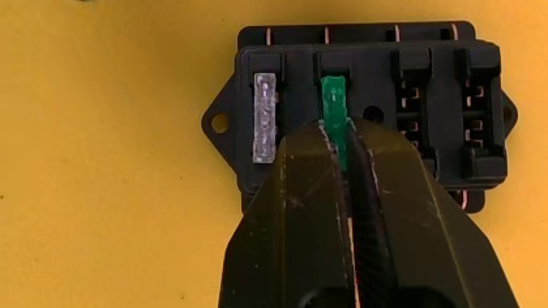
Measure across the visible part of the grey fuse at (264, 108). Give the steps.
Physical size ≈ 2.0 cm
Opposite edges: (264, 163), (265, 73)
Apparent size = √((265 − 264)² + (163 − 73)²) = 90 px
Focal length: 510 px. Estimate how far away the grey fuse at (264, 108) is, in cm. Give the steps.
Distance = focal length × physical size ÷ apparent size = 510 × 2.0 ÷ 90 = 11.3 cm
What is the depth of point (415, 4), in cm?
14.4
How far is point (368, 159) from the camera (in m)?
0.077
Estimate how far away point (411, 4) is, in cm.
14.4
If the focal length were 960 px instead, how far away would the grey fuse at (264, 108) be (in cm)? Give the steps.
Distance = focal length × physical size ÷ apparent size = 960 × 2.0 ÷ 90 = 21.3 cm
